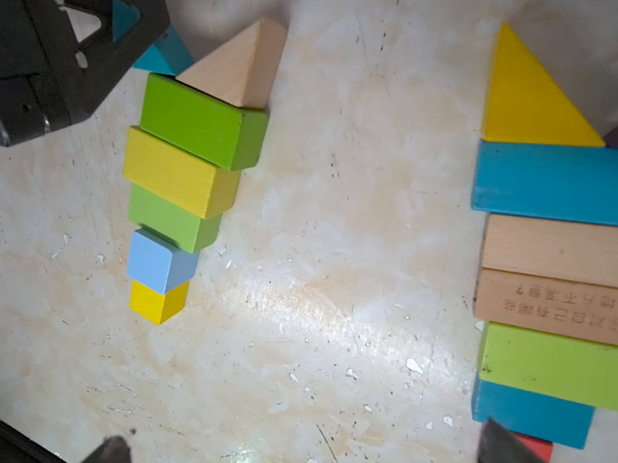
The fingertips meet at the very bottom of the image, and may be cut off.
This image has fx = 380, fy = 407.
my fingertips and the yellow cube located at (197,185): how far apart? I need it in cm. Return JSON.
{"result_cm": 14.8}

